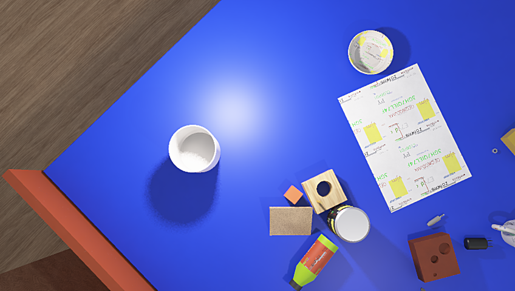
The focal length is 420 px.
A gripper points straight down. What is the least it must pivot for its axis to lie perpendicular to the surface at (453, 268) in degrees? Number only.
0
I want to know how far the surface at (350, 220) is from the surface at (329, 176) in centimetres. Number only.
12
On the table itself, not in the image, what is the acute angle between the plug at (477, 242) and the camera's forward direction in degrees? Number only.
89
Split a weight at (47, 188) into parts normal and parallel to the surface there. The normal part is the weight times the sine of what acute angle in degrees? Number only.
0
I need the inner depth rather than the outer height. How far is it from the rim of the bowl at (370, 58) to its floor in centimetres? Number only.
3
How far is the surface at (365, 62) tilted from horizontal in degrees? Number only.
0
